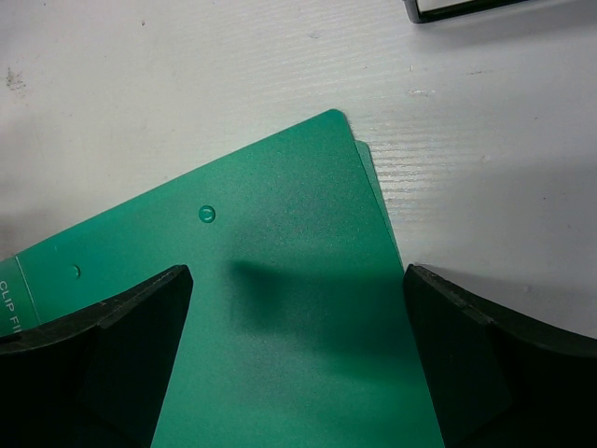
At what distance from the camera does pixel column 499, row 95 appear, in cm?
12.6

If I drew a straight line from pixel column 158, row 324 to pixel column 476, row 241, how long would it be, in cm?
11.3

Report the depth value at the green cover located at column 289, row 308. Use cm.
15.6

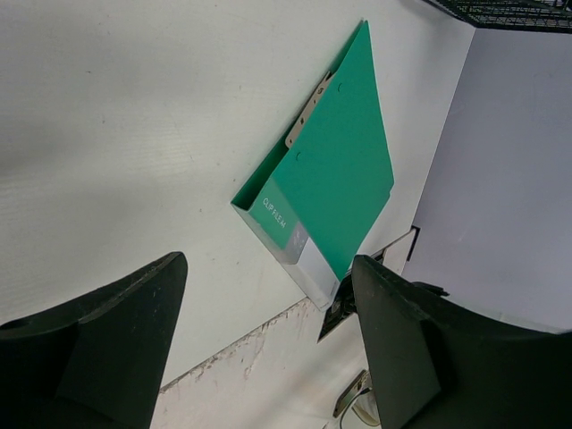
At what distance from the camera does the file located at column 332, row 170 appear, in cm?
40.2

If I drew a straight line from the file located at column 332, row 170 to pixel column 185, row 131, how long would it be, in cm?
20.5

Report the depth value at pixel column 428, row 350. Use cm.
7.4

